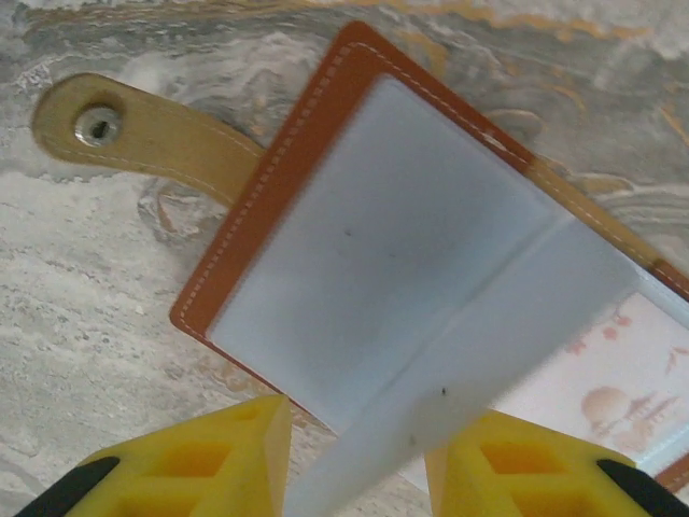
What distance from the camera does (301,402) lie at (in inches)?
5.71

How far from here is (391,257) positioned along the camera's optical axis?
122 mm

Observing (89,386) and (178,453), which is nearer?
(178,453)

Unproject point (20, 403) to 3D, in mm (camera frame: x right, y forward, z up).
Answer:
(-135, 172, -59)

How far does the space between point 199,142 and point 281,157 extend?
23mm

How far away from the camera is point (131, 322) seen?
0.489 ft

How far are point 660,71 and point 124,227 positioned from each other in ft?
0.51

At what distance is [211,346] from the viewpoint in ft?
0.47

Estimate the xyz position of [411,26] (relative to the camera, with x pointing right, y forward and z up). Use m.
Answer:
(0.016, 0.105, 0.058)

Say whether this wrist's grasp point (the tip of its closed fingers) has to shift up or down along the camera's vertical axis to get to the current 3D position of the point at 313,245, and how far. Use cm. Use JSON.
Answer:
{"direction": "up", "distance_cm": 3.9}

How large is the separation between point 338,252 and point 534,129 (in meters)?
0.06

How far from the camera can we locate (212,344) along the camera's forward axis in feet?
0.47

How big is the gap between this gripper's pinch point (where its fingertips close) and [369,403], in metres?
0.05

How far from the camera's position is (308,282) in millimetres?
129

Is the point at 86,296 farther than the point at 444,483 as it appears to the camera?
Yes

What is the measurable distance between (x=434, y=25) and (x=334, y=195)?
50 millimetres

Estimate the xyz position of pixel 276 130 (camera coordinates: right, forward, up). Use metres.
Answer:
(-0.021, 0.119, 0.036)

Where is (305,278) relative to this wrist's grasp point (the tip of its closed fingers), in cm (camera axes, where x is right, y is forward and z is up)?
(-1.5, 3.6, 2.9)

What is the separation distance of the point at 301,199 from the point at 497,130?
2.21 inches

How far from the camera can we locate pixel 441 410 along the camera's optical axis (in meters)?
0.08

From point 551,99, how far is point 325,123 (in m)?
0.06

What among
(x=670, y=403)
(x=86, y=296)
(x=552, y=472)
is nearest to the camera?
(x=552, y=472)

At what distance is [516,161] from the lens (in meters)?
0.11

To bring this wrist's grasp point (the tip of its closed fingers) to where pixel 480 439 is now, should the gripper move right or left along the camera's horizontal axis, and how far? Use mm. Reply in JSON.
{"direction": "right", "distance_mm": 20}

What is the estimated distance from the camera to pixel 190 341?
147 millimetres

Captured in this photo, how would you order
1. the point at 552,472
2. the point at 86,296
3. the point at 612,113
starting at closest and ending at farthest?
1. the point at 552,472
2. the point at 612,113
3. the point at 86,296

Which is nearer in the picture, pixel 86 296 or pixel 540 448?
pixel 540 448
